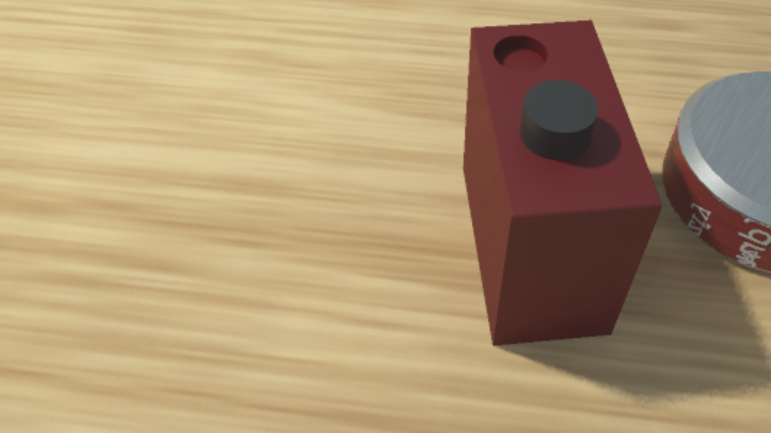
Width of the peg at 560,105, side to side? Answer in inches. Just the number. 0.9
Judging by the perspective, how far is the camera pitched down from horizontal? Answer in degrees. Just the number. 54
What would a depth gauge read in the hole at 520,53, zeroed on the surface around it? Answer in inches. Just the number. 0.2
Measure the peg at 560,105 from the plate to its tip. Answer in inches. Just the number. 0.5
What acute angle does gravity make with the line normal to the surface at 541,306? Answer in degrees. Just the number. 90
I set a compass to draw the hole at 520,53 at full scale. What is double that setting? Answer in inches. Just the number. 0.7
